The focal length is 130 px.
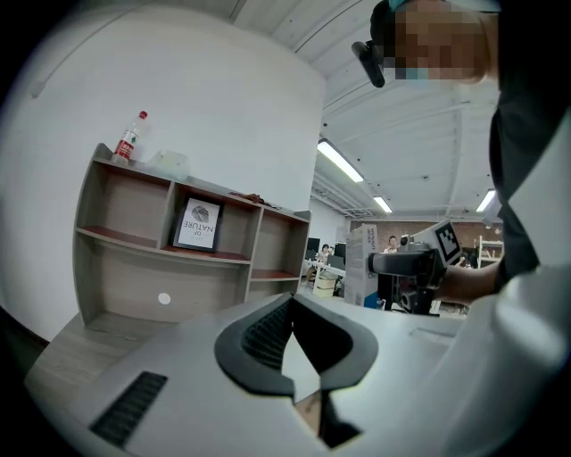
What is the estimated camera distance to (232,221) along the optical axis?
1.844 feet

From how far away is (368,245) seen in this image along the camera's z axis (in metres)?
0.17

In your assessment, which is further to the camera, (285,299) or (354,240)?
(354,240)

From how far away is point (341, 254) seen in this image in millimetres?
2751

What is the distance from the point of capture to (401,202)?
3.54 m

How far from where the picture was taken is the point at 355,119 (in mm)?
1544

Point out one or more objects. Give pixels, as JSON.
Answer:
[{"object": "bottle", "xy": [130, 137]}]

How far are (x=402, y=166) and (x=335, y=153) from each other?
1706 millimetres

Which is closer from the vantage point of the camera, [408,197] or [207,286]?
[207,286]

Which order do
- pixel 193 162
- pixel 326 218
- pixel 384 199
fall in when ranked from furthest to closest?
pixel 326 218
pixel 384 199
pixel 193 162

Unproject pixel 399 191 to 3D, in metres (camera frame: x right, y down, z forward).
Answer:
(3.042, -1.000, 3.031)

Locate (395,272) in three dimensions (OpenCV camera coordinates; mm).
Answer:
(131, 55, 135)

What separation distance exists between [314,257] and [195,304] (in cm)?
315.8

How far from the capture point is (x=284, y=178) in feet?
2.34

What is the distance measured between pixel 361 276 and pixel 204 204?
21.80 inches

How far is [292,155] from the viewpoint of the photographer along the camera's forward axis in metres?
0.74

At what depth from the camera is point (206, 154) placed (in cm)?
47.9

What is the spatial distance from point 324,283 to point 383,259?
313.5 cm
